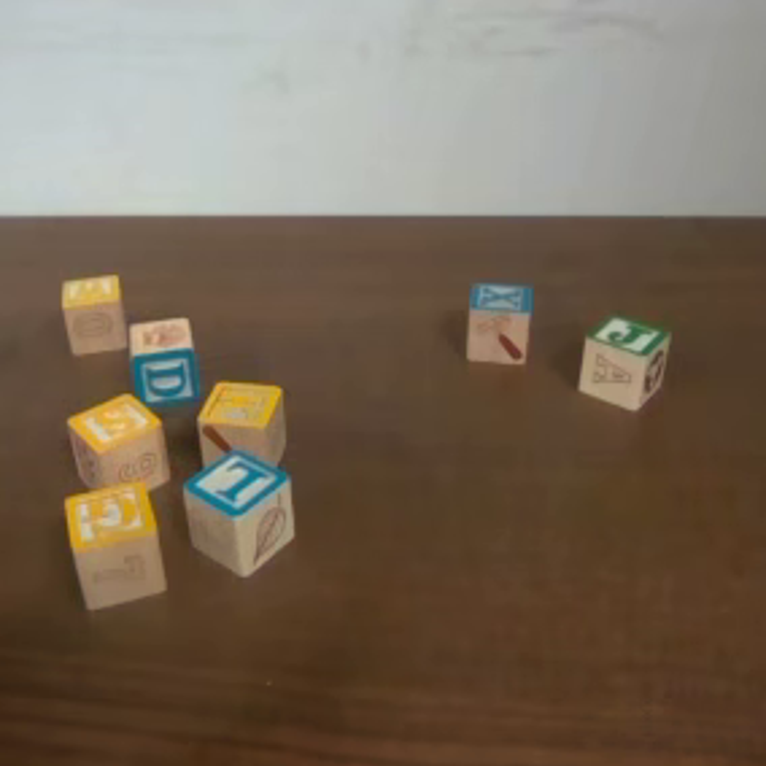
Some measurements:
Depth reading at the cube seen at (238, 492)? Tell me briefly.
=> Looks like 325 mm.
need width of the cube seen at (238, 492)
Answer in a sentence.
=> I'd say 46 mm.
